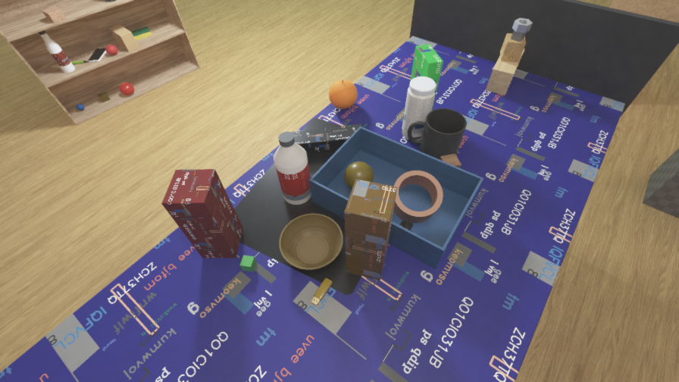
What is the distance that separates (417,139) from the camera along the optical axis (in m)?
0.864

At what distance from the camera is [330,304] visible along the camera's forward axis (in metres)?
0.614

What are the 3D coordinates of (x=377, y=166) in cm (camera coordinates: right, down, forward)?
(9.3, -6.0, 81.7)

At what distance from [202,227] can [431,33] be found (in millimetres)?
1003

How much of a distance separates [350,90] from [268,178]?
33.0 cm

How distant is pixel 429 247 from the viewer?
2.001 ft

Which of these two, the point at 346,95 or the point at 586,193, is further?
the point at 346,95

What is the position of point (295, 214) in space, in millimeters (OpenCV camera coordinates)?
(-98, 51, 740)

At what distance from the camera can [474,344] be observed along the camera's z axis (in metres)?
0.564

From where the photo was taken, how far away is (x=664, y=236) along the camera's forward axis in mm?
1465

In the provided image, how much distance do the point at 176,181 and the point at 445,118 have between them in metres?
0.608

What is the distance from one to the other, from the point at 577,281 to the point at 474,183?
39.44 inches

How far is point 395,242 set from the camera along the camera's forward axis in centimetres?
66.9

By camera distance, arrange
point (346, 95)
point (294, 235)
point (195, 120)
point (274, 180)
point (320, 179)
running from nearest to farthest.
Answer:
point (294, 235)
point (320, 179)
point (274, 180)
point (346, 95)
point (195, 120)

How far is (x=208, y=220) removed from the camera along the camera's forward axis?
0.571 metres

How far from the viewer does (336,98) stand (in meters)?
0.916

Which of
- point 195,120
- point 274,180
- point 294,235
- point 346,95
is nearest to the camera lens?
point 294,235

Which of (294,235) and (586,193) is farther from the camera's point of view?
(586,193)

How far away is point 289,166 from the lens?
66.0 cm

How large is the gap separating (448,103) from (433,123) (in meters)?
0.184

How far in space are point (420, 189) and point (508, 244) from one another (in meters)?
0.211

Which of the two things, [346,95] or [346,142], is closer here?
[346,142]

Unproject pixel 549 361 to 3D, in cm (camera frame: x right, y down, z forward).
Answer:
(73.6, 59.5, 117.5)
